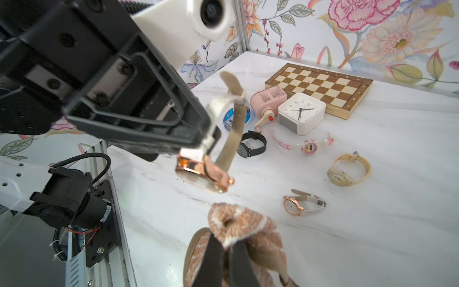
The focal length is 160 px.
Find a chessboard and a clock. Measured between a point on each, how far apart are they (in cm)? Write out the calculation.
Chessboard: pixel (341, 90), depth: about 40.4 cm
Clock: pixel (302, 111), depth: about 38.9 cm
Difference in the image plane: about 12.0 cm
Depth difference = 40.4 - 38.9 = 1.5 cm
Total distance = sqrt(difference in the image plane^2 + depth difference^2) = sqrt(12.0^2 + 1.5^2) = 12.1 cm
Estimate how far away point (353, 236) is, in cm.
24.8
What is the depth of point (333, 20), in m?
0.480
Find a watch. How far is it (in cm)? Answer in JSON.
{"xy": [341, 179], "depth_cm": 29.5}
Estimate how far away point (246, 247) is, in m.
0.079
